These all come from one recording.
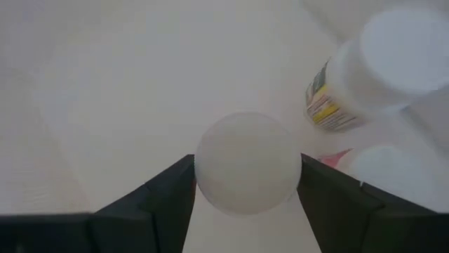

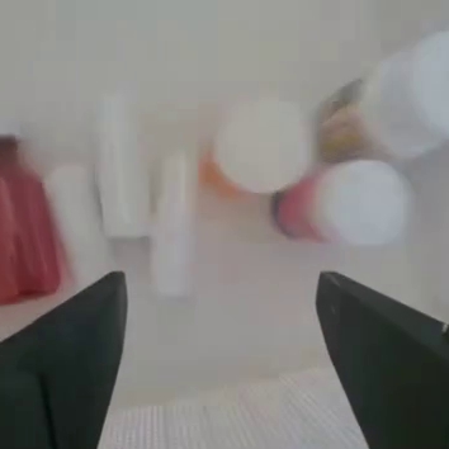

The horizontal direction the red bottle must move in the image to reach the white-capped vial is right.
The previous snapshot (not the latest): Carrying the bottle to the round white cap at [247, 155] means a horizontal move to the left in the frame.
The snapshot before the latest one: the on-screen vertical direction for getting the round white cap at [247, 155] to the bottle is up
